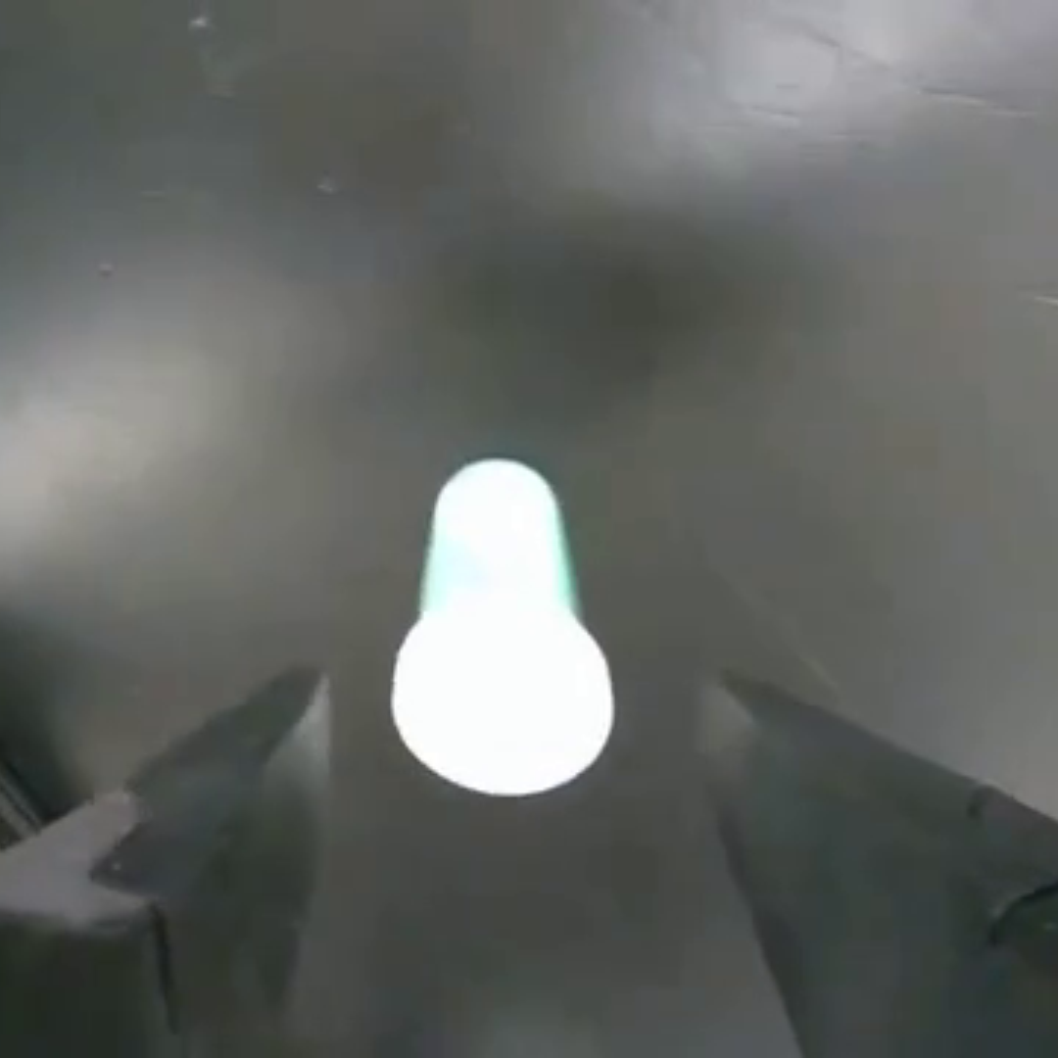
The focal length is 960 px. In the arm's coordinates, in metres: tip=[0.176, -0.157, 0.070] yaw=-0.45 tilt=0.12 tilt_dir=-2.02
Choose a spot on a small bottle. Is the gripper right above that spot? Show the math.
Small bottle: pixel (504, 683)
Spot straight below the gripper: (514, 665)
Offset right in the picture ≈ -0.001 m
Offset up in the picture ≈ -0.002 m
Picture right, in the arm's axes = (cos(yaw), sin(yaw)) = (cos(-0.45), sin(-0.45)) = (0.900, -0.435)
Picture up, in the arm's axes = (-sin(yaw), cos(yaw)) = (0.435, 0.900)
Move = offset right × picture right + offset up × picture up = -0.001 × (0.900, -0.435) + (-0.002) × (0.435, 0.900) = (-0.002, -0.001) m
Goal = tip + move = (0.176, -0.157) + (-0.002, -0.001) = (0.174, -0.158) m
Length of the move = √((-0.002)² + (-0.001)²) = 0.002 m
Lined up (within 0.02 m)? 0.002 < 0.02, so yes
